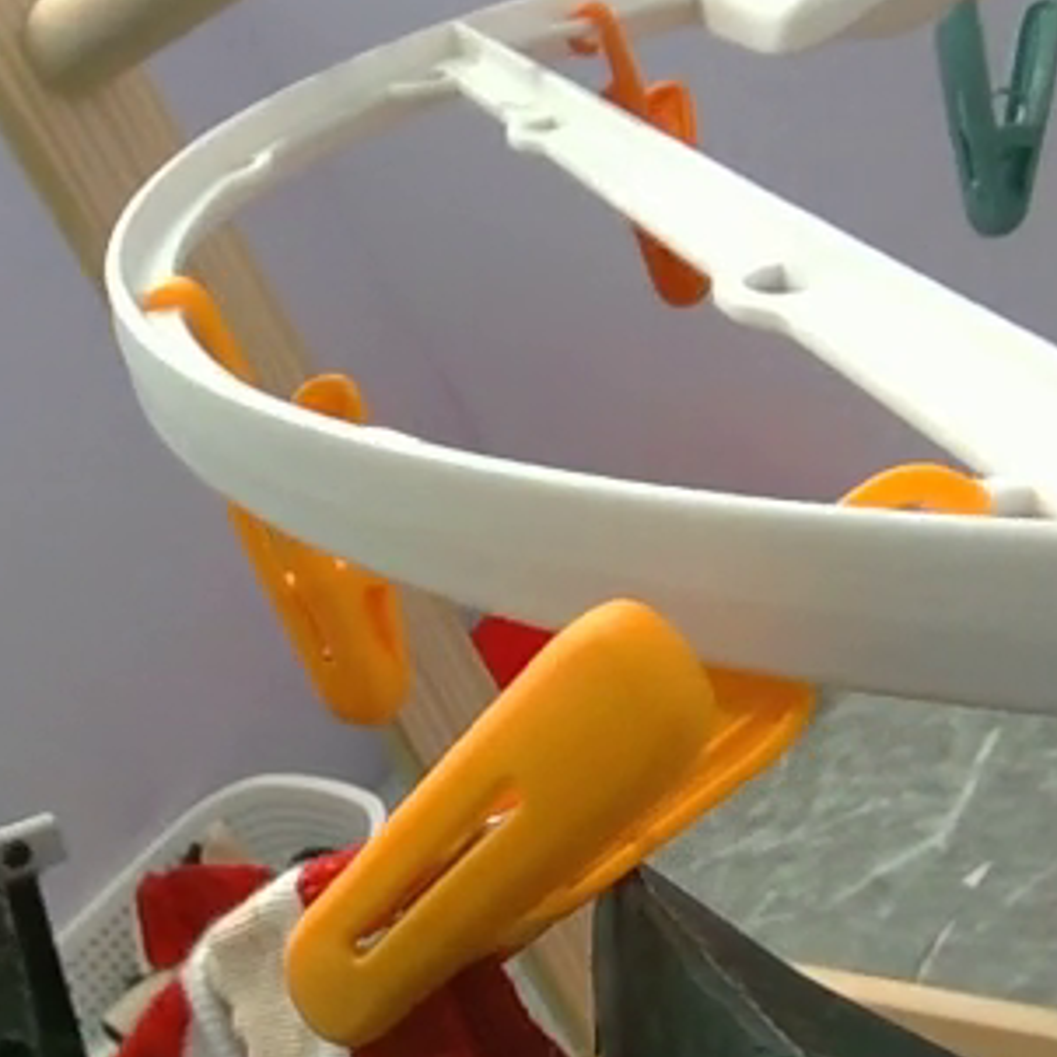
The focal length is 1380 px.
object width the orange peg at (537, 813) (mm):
19
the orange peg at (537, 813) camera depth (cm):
12.0
